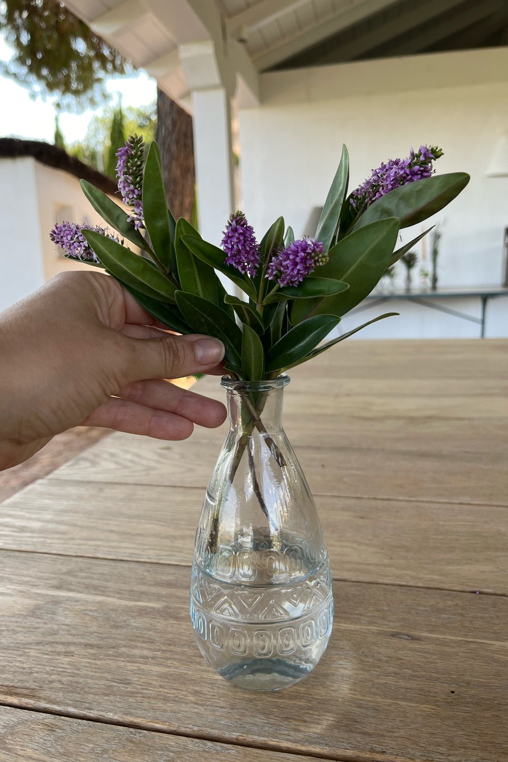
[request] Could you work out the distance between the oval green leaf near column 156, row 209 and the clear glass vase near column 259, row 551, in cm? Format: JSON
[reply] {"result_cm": 20.5}
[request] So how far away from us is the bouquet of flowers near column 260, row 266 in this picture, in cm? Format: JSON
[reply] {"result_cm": 43.2}
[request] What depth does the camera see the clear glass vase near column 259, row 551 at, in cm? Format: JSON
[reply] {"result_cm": 43.8}
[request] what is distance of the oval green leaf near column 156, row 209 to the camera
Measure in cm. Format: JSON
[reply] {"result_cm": 43.2}
